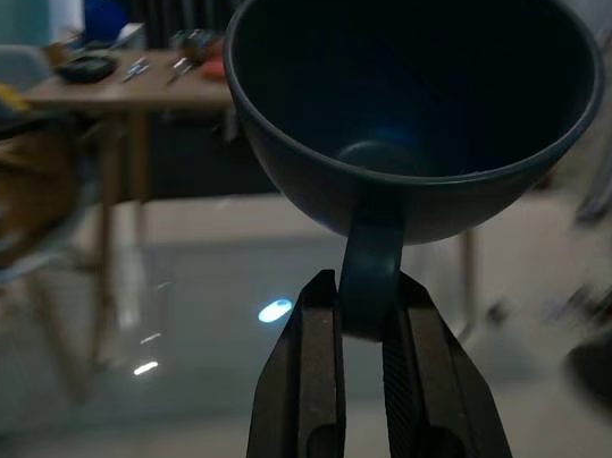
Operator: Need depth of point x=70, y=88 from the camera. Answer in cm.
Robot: about 92.6 cm
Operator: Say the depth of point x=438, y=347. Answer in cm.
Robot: about 7.9 cm
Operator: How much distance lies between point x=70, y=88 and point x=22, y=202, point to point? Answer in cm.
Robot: about 25.0 cm
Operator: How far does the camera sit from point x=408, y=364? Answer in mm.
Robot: about 75 mm
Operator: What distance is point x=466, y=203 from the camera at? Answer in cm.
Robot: about 9.0 cm
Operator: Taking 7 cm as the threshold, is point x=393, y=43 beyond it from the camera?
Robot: yes
